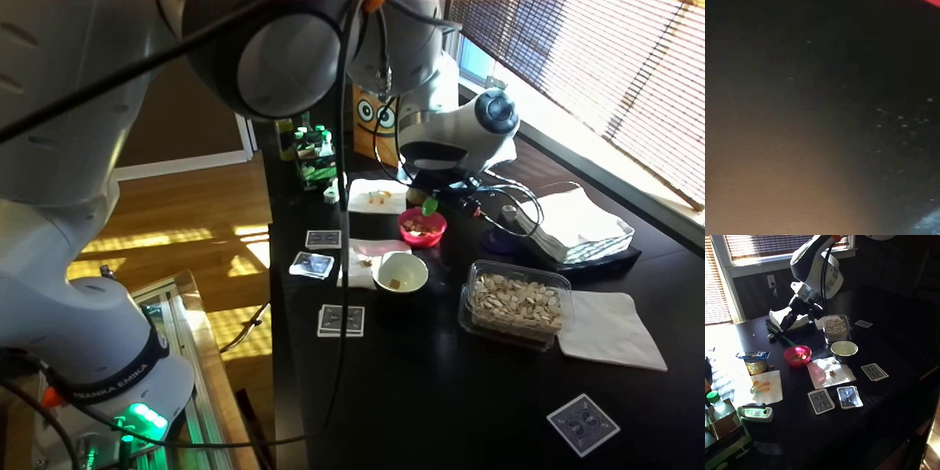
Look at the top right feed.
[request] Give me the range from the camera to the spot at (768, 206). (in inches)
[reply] Close to 13.5in.
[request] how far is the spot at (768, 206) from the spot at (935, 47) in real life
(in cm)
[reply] Around 14.4cm, point to point.
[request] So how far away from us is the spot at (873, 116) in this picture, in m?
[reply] 0.297m, roughly.
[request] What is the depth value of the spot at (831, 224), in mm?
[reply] Estimated at 373mm.
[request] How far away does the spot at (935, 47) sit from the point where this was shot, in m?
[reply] The camera is 0.267m from the spot at (935, 47).
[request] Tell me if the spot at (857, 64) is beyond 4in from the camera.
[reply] Yes
